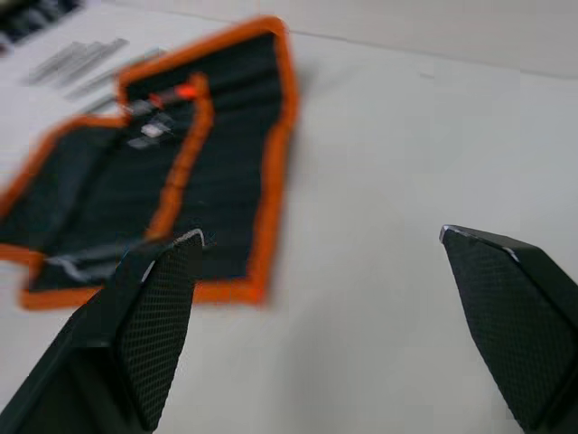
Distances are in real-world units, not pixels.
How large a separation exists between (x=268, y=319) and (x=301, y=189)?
79mm

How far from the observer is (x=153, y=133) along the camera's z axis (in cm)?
28.3

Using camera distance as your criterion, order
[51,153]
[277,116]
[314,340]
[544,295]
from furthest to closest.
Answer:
[51,153]
[277,116]
[314,340]
[544,295]

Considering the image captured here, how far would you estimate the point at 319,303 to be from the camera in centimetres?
15.3

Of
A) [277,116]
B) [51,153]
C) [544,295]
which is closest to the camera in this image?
[544,295]

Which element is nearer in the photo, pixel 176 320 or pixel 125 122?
pixel 176 320

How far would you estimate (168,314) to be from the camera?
0.074 m

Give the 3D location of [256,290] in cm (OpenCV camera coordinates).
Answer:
(-1.5, 3.4, 15.7)

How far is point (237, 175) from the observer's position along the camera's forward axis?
0.698ft

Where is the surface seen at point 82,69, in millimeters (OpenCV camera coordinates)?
(-290, -199, 493)

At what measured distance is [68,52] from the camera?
575 millimetres

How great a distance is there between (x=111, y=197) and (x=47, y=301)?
78 mm

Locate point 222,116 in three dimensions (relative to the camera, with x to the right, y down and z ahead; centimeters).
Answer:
(-5.0, -7.1, 26.2)

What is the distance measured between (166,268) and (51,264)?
0.638 ft

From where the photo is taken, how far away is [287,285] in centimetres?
16.6

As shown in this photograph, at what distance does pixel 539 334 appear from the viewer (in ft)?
0.207

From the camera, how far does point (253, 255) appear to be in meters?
0.171

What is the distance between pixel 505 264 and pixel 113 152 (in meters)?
0.291

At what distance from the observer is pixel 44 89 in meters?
0.486

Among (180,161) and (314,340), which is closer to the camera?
(314,340)

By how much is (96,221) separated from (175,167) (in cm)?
6.4
